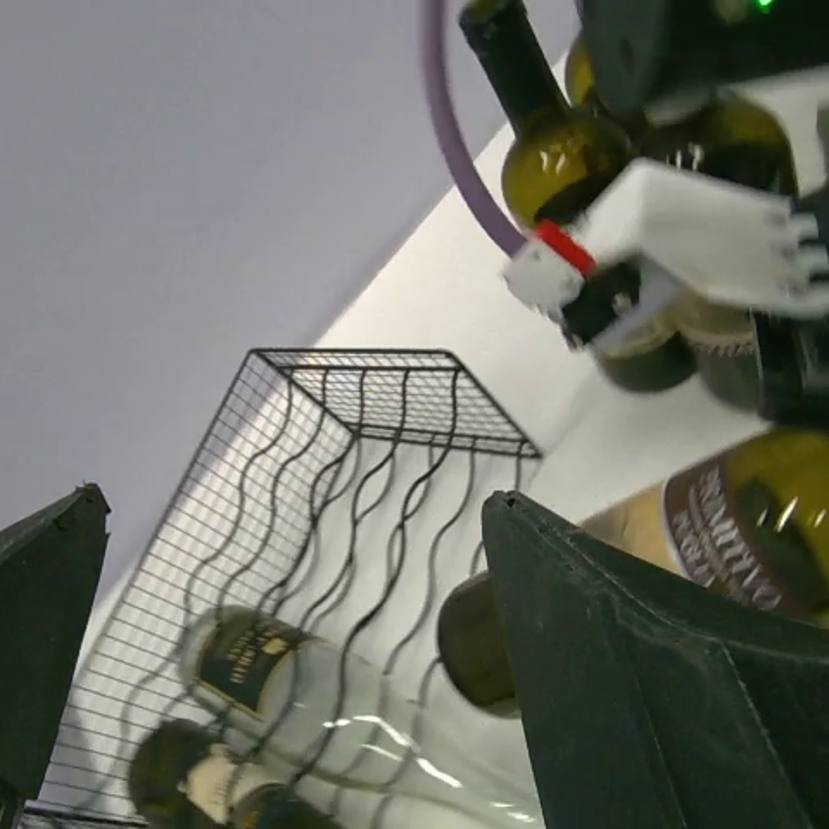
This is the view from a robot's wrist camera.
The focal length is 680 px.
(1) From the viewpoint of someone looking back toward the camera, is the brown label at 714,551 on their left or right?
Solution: left
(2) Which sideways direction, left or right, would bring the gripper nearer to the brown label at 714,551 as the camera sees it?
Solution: right
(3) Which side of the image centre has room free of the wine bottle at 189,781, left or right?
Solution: right
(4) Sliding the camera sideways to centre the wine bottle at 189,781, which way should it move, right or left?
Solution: left
